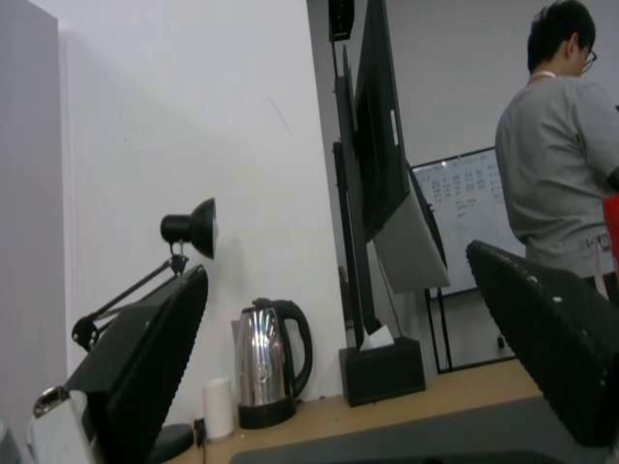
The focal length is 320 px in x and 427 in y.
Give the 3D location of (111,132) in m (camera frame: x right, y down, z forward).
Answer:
(-0.646, -0.245, 1.004)

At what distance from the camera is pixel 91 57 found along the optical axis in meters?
1.030

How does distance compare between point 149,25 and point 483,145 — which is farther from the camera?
point 483,145

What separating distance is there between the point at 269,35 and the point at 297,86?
0.163 meters

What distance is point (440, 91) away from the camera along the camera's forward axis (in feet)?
10.674

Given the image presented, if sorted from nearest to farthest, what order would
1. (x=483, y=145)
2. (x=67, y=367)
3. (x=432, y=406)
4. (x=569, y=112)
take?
(x=432, y=406)
(x=67, y=367)
(x=569, y=112)
(x=483, y=145)

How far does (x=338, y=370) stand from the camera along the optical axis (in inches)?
36.57

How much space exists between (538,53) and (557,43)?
0.213 ft

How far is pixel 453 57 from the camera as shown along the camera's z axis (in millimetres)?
3284

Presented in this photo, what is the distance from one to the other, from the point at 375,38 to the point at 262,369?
802mm

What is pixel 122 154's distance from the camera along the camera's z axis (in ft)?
3.268

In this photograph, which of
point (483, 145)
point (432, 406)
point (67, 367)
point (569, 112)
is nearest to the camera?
point (432, 406)

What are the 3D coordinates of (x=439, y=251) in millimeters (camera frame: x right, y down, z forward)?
(786, 83, 1928)

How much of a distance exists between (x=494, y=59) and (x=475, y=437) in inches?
139.58

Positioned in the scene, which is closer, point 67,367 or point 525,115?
point 67,367

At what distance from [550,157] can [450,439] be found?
3.402 ft

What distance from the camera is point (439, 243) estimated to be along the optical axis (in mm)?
1956

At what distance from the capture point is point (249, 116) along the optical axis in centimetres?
99.7

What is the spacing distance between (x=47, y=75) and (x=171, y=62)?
379 millimetres

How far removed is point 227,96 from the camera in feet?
3.300

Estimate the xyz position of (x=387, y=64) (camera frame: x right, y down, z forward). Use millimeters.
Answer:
(222, -371, 920)

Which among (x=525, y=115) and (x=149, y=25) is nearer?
(x=149, y=25)

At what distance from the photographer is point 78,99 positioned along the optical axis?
3.336 ft
